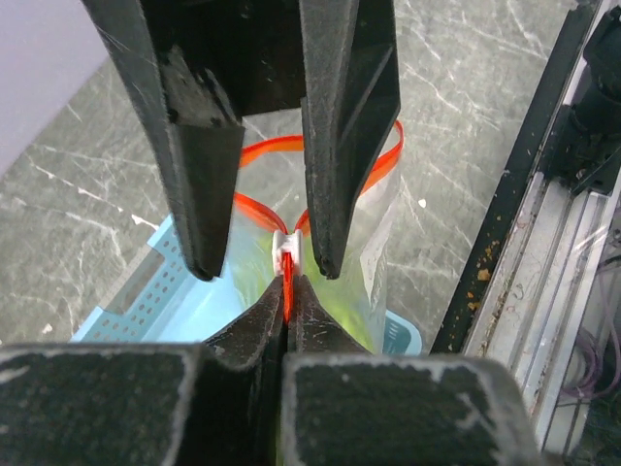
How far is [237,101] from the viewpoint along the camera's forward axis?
15.6 cm

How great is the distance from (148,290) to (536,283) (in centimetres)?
42.5

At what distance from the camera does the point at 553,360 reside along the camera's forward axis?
1.217ft

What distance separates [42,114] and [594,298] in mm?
1188

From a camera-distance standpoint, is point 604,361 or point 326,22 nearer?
point 326,22

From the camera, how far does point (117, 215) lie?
21.21 inches

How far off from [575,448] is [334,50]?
3.161 feet

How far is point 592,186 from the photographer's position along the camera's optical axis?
1.398 ft

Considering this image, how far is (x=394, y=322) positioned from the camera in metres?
0.338

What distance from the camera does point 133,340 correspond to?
0.439 m

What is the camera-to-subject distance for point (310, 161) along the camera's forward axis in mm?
99

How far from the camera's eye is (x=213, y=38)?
13.3 centimetres

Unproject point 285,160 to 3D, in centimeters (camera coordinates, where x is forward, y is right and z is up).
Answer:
(52.6, -3.3, 10.3)

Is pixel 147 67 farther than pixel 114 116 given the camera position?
No

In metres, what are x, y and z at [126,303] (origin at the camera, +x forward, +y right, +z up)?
(0.407, -0.197, -0.073)

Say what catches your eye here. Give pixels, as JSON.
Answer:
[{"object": "orange zipper strip", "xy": [287, 282]}]

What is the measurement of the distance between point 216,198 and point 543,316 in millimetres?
390

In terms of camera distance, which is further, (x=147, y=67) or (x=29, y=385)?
(x=147, y=67)
